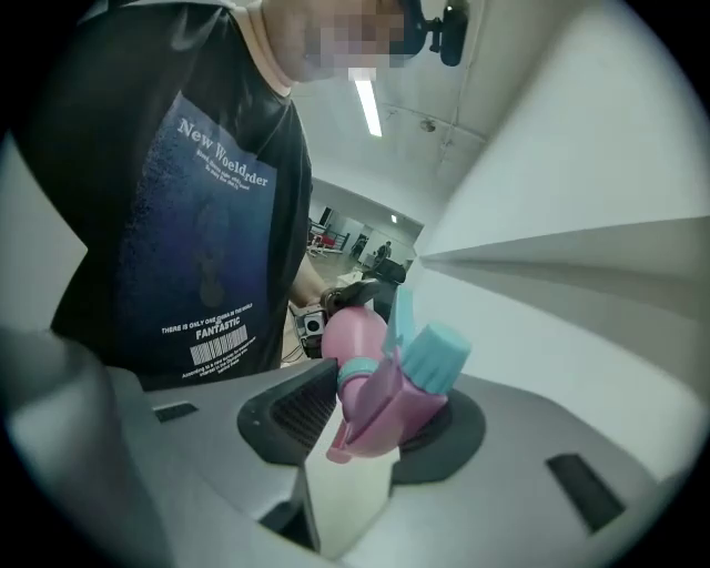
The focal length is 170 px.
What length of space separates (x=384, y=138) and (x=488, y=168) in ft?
8.355

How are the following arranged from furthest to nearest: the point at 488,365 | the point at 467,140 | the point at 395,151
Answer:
the point at 395,151, the point at 467,140, the point at 488,365

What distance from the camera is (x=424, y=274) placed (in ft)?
8.522

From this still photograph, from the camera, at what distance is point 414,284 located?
9.681 ft

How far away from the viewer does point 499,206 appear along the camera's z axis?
1.973 ft

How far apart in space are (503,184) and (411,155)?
2.958 metres

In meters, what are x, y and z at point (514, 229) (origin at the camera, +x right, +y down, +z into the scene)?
(0.514, -0.172, 0.433)

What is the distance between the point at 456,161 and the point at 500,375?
9.958 feet

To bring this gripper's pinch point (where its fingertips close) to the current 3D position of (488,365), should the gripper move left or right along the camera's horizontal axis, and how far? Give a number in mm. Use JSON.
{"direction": "right", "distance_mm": 461}

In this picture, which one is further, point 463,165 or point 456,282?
point 463,165

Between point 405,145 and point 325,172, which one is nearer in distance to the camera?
point 405,145

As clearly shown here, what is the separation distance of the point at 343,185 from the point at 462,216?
2.988m

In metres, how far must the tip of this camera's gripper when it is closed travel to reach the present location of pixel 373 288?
0.115

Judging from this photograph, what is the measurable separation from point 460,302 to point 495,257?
1.214 ft

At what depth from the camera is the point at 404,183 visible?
3145 millimetres

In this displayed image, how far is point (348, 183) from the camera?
3415 millimetres

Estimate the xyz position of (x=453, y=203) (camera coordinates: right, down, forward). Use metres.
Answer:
(1.272, -1.062, 2.030)

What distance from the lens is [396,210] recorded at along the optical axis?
3.243m

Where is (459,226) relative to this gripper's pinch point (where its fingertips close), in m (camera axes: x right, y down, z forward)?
(0.779, -0.471, 1.063)

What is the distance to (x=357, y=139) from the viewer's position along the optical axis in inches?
123.69

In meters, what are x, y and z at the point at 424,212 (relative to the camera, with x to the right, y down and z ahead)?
(1.268, -1.363, 3.114)

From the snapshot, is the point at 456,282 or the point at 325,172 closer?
the point at 456,282

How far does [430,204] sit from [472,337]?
10.268 ft

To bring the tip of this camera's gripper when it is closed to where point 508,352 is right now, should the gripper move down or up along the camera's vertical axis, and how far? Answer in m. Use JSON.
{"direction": "down", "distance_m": 0.184}

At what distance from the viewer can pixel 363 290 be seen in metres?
0.210

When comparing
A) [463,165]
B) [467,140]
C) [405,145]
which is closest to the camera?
[467,140]

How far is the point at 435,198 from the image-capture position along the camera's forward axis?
9.946ft
